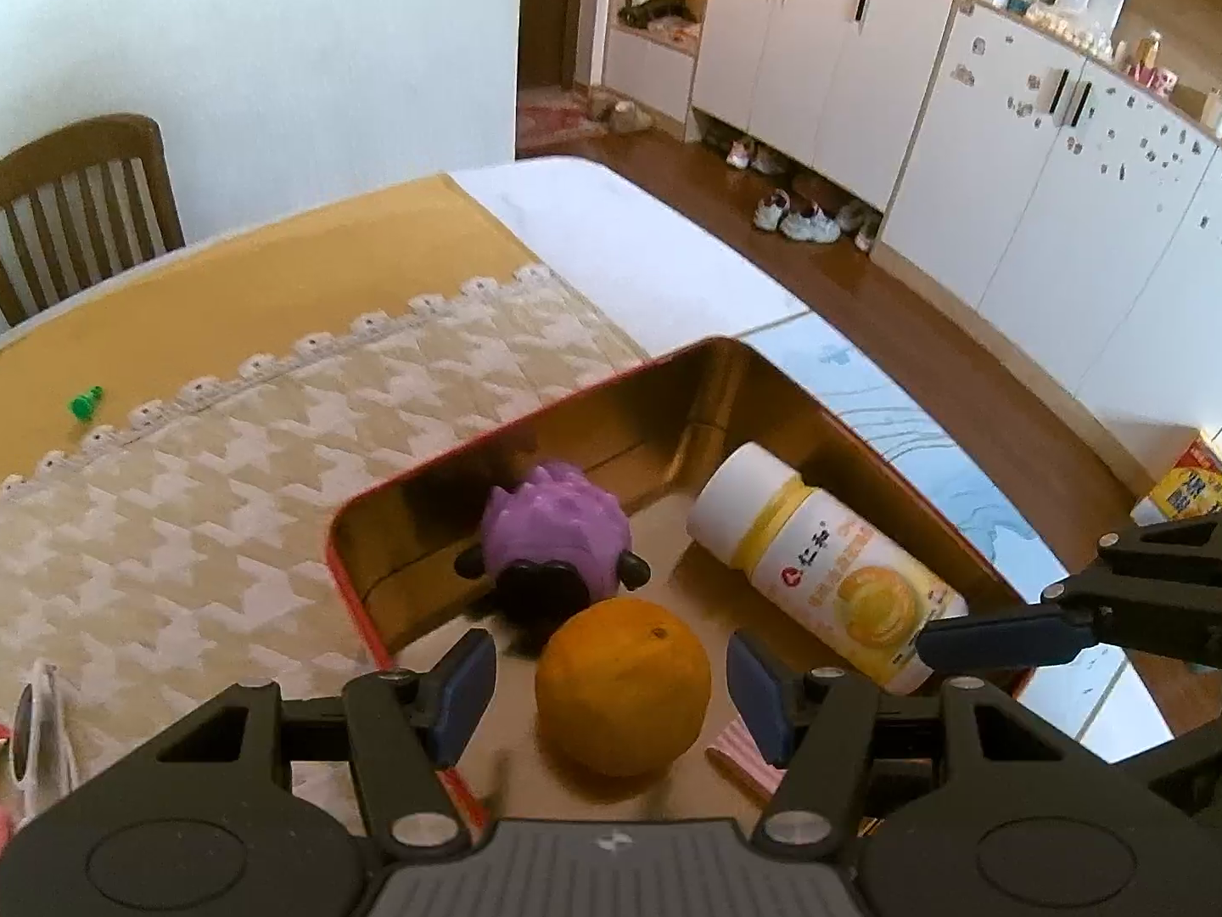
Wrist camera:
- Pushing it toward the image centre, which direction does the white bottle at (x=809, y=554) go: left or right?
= left
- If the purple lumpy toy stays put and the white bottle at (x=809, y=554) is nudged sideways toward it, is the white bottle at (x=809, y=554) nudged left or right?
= left
